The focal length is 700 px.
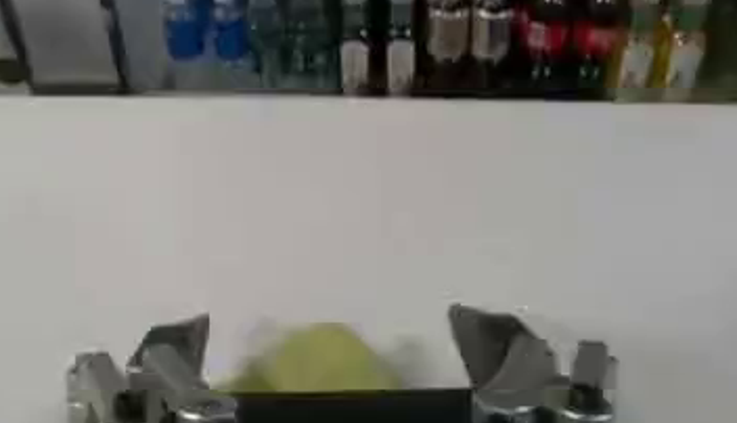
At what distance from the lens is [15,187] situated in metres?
0.307

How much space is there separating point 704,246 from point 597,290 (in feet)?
0.163

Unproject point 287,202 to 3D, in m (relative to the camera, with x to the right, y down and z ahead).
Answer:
(-0.035, -0.004, 0.294)

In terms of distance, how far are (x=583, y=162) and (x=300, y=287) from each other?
141 mm

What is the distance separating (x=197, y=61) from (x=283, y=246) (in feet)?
3.114

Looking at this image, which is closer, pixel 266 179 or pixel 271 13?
pixel 266 179

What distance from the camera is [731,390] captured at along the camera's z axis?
8.58 inches

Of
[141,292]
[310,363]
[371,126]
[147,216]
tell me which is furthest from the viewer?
[371,126]

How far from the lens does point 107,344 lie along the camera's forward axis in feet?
0.765

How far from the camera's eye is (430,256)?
0.871 feet

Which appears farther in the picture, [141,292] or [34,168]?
[34,168]

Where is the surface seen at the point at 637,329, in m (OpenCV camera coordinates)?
(0.088, 0.039, 0.237)

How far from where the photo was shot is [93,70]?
184.5 cm

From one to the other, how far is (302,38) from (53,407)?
3.126ft

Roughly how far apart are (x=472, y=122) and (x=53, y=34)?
5.775 feet

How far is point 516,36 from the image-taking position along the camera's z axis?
109.2 centimetres

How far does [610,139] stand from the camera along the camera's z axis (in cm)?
32.4

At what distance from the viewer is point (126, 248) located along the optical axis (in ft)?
0.895

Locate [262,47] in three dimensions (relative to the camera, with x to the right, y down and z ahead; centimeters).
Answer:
(-17.3, -26.6, 110.8)

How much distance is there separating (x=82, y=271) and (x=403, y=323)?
125mm

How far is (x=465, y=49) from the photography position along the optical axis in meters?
1.095

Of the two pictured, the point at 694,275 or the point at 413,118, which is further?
the point at 413,118

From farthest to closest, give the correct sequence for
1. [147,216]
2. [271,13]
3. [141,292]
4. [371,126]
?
1. [271,13]
2. [371,126]
3. [147,216]
4. [141,292]
